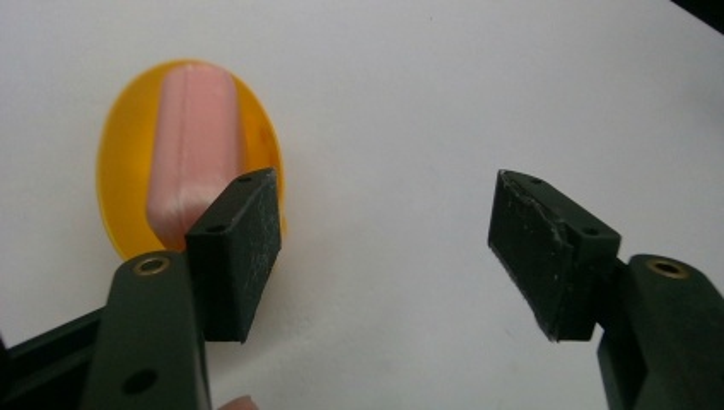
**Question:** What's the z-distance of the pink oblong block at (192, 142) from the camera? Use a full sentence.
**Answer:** The range from the camera to the pink oblong block at (192, 142) is 13.6 centimetres.

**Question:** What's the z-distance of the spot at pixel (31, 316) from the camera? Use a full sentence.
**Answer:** The range from the camera to the spot at pixel (31, 316) is 16.4 centimetres.

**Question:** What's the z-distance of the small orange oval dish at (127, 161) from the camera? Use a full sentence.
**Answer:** The range from the camera to the small orange oval dish at (127, 161) is 16.4 centimetres.

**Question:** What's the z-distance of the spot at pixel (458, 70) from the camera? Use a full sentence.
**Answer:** The range from the camera to the spot at pixel (458, 70) is 30.9 centimetres.

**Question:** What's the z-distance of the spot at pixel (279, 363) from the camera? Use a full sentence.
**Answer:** The range from the camera to the spot at pixel (279, 363) is 16.8 centimetres.

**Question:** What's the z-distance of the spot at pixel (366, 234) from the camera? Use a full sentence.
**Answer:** The range from the camera to the spot at pixel (366, 234) is 21.1 centimetres.

